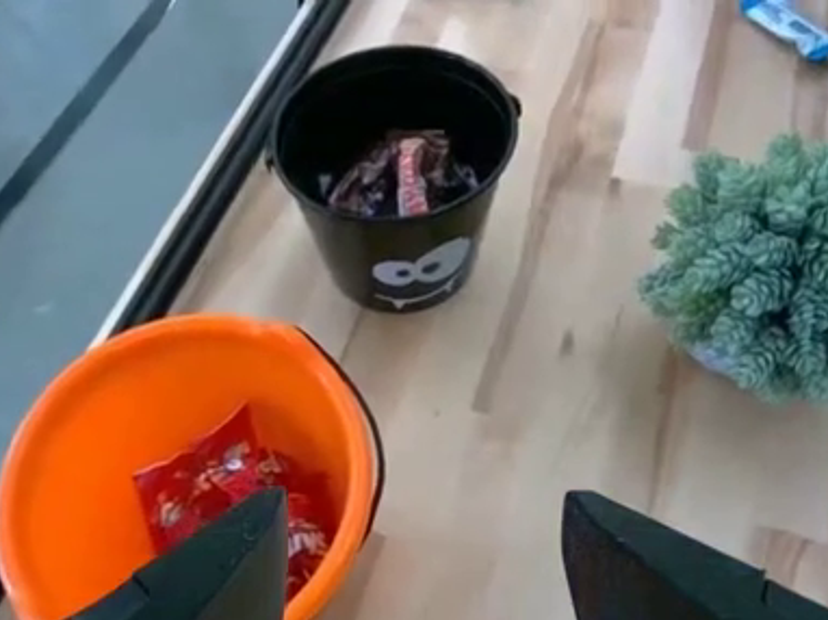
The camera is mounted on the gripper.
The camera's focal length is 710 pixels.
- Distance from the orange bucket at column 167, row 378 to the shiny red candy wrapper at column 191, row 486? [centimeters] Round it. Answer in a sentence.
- The segment joining the shiny red candy wrapper at column 191, row 486 and the orange bucket at column 167, row 378 has a length of 6 cm.
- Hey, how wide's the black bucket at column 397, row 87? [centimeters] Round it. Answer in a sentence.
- The estimated width of the black bucket at column 397, row 87 is 14 cm.
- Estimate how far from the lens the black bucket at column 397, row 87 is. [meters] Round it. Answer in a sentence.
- Measured from the camera, the black bucket at column 397, row 87 is 0.46 m away.
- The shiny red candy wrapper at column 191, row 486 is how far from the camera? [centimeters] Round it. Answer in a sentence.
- The z-distance from the camera to the shiny red candy wrapper at column 191, row 486 is 38 cm.
